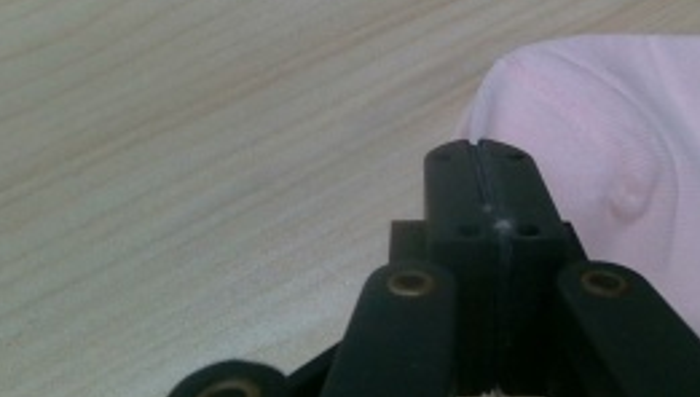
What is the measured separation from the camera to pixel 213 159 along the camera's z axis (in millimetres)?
150

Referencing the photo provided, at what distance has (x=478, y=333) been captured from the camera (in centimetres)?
8.0

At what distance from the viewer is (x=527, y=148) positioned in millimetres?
122

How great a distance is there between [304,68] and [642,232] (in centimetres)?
9.5

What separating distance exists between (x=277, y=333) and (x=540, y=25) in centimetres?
11.1

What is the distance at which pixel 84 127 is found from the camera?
15.3 cm

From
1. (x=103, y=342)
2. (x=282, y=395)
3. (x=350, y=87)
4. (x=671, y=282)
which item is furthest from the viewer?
(x=350, y=87)

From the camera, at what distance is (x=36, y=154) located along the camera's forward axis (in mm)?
151

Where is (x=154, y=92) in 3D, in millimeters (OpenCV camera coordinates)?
(-50, -28, 156)

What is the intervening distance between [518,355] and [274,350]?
0.226ft

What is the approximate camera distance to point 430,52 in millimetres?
160

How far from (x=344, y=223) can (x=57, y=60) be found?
88 mm

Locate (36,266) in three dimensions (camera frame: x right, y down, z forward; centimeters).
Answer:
(-7.1, 1.5, 14.2)

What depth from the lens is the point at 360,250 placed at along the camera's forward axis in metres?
0.141

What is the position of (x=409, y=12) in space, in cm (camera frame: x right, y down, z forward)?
(1.7, -5.4, 16.4)

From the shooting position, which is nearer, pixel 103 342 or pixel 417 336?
pixel 417 336

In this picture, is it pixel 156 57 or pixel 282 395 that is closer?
pixel 282 395

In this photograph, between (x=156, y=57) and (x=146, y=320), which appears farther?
(x=156, y=57)

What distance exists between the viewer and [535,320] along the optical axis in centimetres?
7.8

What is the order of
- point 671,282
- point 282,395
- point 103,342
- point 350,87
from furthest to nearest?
point 350,87 > point 103,342 > point 671,282 > point 282,395

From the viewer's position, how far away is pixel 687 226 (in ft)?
0.378

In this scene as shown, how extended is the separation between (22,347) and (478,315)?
105 mm
